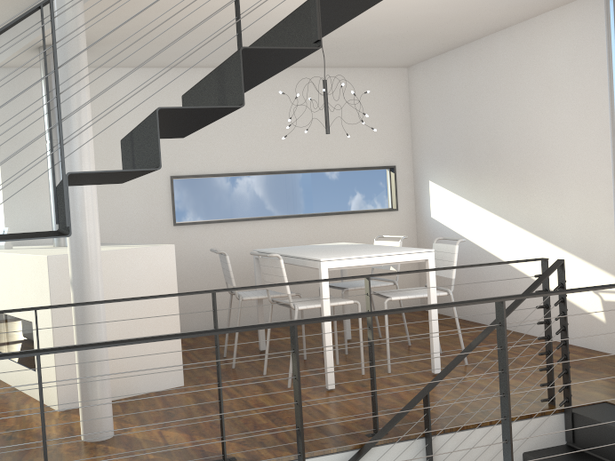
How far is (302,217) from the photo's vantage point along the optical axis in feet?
22.3

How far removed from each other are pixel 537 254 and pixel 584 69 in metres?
1.31

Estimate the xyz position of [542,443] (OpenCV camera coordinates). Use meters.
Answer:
(1.10, 1.00, 3.67)

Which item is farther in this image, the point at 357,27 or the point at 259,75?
the point at 357,27

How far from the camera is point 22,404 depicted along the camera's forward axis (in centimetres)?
447

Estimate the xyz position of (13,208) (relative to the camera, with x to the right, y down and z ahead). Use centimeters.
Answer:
(-224, -17, 603)

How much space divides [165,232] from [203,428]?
2.89 m

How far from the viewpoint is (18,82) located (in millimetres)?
6031

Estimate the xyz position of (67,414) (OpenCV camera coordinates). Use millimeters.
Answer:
(-1274, 975, 4192)

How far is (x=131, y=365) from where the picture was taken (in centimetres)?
450

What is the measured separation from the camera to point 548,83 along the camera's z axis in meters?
5.21

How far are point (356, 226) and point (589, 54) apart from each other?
2718 millimetres

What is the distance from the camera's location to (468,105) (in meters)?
6.17

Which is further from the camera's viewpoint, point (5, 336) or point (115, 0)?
point (5, 336)

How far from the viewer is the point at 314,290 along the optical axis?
684cm

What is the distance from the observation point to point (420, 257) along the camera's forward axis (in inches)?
177

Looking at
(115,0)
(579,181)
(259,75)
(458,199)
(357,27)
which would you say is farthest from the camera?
(458,199)

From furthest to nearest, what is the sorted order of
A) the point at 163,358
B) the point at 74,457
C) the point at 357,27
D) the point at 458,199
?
the point at 458,199
the point at 357,27
the point at 163,358
the point at 74,457

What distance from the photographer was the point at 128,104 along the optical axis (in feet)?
20.7

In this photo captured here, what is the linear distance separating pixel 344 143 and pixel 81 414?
12.7 ft

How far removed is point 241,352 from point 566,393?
2597 millimetres

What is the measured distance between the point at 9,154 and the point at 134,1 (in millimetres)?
2253
